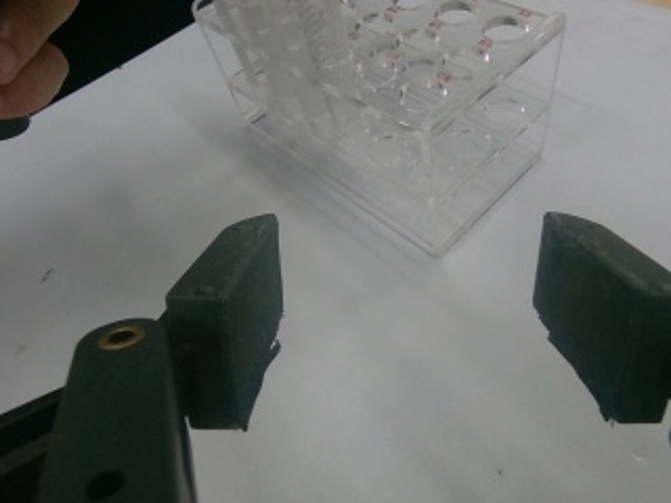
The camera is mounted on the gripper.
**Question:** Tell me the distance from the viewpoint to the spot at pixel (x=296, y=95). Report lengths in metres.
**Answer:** Its depth is about 0.211m.

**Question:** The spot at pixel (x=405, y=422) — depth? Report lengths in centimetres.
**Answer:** The depth is 16.4cm.

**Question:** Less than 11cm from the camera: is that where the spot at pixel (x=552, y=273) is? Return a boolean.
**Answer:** True

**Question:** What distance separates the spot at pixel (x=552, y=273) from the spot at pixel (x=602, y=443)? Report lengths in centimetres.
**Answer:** Roughly 9.3cm.

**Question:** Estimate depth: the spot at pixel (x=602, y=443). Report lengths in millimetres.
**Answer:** The depth is 144mm.

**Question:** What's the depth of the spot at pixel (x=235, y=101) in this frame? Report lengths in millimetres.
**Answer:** I'd estimate 301mm.

